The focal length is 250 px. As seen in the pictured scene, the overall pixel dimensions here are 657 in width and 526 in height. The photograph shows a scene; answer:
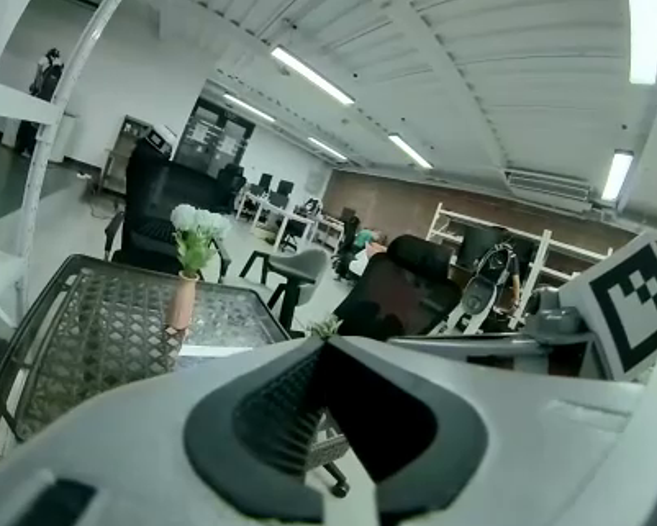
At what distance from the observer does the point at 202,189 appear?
1.278 metres

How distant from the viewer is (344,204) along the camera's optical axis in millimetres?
5179

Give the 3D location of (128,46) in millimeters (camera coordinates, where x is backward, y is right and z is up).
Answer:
(-2117, -2972, 3050)

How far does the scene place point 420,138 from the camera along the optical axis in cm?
377.2

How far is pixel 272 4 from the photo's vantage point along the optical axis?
168.8 cm

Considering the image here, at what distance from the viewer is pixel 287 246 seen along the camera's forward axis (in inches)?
170.93

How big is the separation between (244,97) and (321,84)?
2.503 m

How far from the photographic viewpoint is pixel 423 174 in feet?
15.619

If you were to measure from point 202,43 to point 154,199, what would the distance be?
366.1 centimetres

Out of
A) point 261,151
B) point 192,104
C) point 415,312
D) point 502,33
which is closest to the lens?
point 415,312

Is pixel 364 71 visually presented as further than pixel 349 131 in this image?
No

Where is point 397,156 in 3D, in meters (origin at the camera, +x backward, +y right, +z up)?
(-4.790, 1.478, 2.209)

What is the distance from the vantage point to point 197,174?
1.245 metres

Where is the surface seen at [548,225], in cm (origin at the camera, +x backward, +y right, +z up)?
(-355.0, 388.9, 51.0)

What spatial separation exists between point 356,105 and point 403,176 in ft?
6.350

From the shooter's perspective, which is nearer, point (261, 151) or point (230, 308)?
point (230, 308)

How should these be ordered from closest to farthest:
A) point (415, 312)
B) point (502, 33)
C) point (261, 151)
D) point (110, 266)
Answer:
point (110, 266)
point (415, 312)
point (502, 33)
point (261, 151)

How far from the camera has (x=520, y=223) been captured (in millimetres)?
3861

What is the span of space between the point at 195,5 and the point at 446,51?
2.984m

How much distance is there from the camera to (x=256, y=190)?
167.76 inches

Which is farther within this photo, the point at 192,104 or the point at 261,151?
the point at 261,151

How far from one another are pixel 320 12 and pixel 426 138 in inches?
105.61

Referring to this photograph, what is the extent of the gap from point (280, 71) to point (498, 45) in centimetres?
251.0
